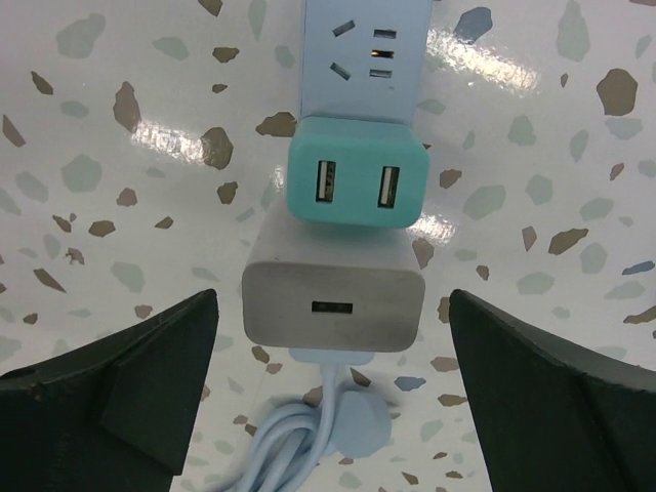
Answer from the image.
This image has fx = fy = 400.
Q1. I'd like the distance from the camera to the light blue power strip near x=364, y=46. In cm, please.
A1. 14.2 cm

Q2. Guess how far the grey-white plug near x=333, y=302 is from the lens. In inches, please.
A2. 4.7 in

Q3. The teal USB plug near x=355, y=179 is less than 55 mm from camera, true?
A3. no

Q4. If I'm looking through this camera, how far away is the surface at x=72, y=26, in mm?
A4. 159 mm

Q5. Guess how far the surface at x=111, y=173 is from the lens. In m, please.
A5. 0.187 m

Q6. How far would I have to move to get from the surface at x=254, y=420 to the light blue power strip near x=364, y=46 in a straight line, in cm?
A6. 22.8 cm

